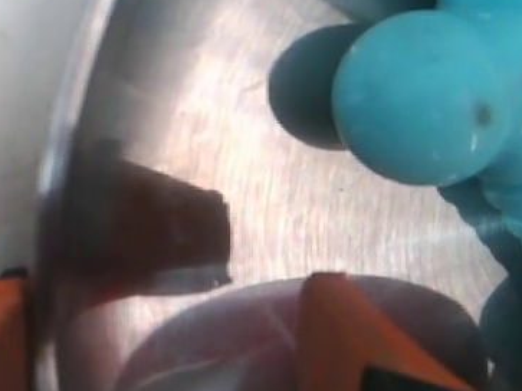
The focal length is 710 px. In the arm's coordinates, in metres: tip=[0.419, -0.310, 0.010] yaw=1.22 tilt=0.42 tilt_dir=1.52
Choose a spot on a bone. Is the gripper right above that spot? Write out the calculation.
Bone: at (485, 79)
Going straight down, the gripper lands at: (153, 297)
Gap right in the picture ~ 0.048 m
Gap up in the picture ~ 0.041 m
Picture right, in the arm's axes = (cos(yaw), sin(yaw)) = (cos(1.22), sin(1.22)) = (0.344, 0.939)
Picture up, in the arm's axes = (-sin(yaw), cos(yaw)) = (-0.939, 0.344)
Move = gap right * picture right + gap up * picture up = 0.048 * (0.344, 0.939) + 0.041 * (-0.939, 0.344) = (-0.022, 0.059) m
New position = tip + move = (0.419, -0.310) + (-0.022, 0.059) = (0.397, -0.251) m
Distance to move = sqrt((-0.022)**2 + 0.059**2) = 0.063 m
Lined up (within 0.02 m)? 0.063 >= 0.02, so no
